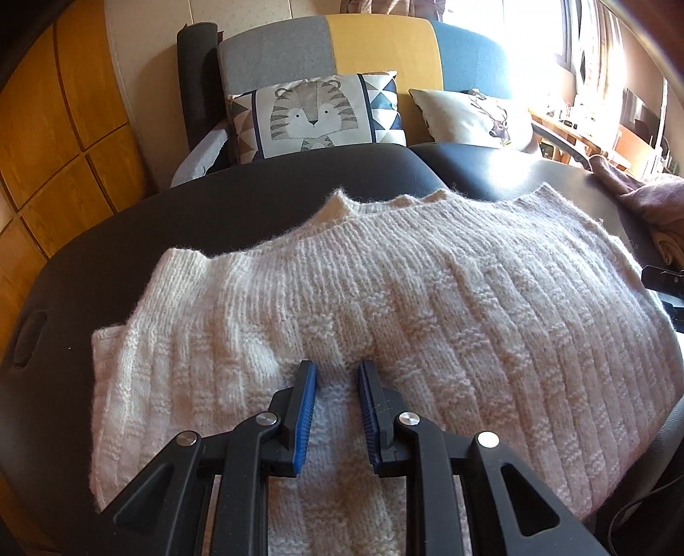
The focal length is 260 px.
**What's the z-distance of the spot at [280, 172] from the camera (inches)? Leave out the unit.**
12.8

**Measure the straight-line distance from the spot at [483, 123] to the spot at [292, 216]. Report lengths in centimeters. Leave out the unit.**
79.7

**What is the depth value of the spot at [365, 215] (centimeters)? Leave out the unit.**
17.3

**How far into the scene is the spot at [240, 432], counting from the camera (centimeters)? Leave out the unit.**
6.6

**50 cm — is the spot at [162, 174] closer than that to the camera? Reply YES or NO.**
NO

